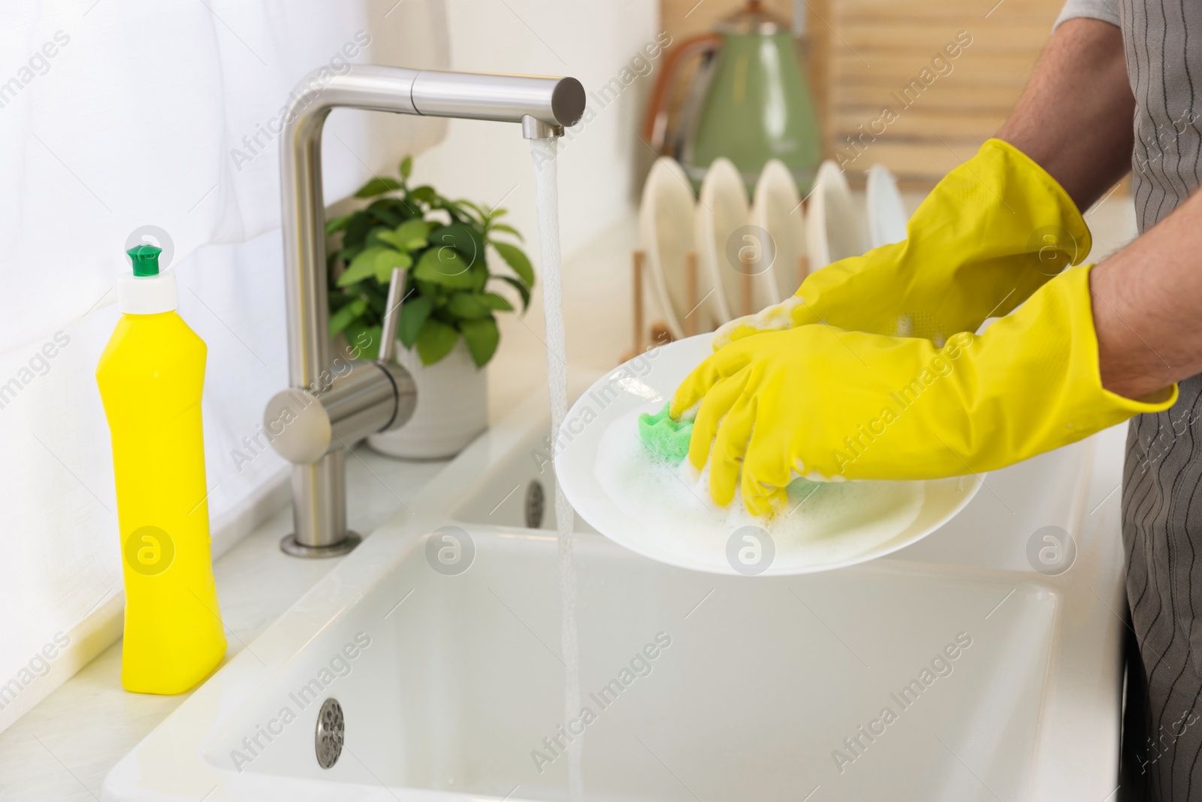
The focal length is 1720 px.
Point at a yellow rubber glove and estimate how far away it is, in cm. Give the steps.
Location: (901, 399)
Endpoints: (674, 417), (1176, 388)
Size in pixels = √((1176 − 674)² + (417 − 388)²) = 503 px
Physical size ≈ 25.5 cm
Distance from the camera = focal length × physical size / size in pixels = 1720 × 25.5 / 503 = 87.2 cm
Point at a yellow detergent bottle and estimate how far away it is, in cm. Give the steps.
Location: (161, 486)
Endpoints: (147, 244), (176, 691)
Size in pixels = √((176 − 147)² + (691 − 244)²) = 448 px
Physical size ≈ 24.7 cm
Distance from the camera = focal length × physical size / size in pixels = 1720 × 24.7 / 448 = 94.8 cm
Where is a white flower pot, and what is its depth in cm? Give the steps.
Location: (439, 407)
Endpoints: (406, 458), (470, 355)
Size in pixels = √((470 − 406)² + (458 − 355)²) = 121 px
Physical size ≈ 9.2 cm
Distance from the camera = focal length × physical size / size in pixels = 1720 × 9.2 / 121 = 130.8 cm
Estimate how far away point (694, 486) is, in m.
0.95
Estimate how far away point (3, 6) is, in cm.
91.4
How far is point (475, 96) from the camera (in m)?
0.96
